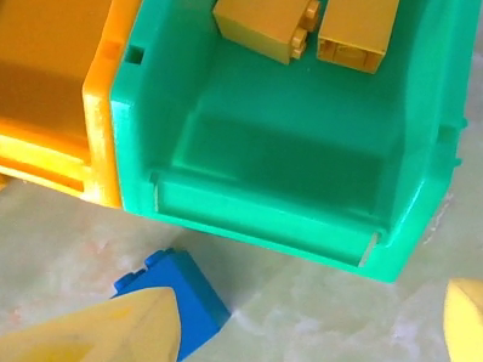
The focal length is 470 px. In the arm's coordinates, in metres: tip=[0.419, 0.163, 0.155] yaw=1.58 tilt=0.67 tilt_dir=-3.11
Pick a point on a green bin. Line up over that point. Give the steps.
Green bin: at (276, 230)
Spot straight below the gripper: (315, 268)
Gap right in the picture ≈ -0.016 m
Gap up in the picture ≈ 0.016 m
Picture right, in the arm's axes = (cos(yaw), sin(yaw)) = (cos(1.58), sin(1.58)) = (-0.009, 1.000)
Picture up, in the arm's axes = (-sin(yaw), cos(yaw)) = (-1.000, -0.009)
Move = gap right · picture right + gap up · picture up = -0.016 · (-0.009, 1.000) + 0.016 · (-1.000, -0.009) = (-0.016, -0.016) m
Target = tip + move = (0.419, 0.163) + (-0.016, -0.016) = (0.403, 0.147) m
Length of the move = √((-0.016)² + (-0.016)²) = 0.023 m
Lined up before moving (within 0.02 m)? 0.023 ≥ 0.02, so no
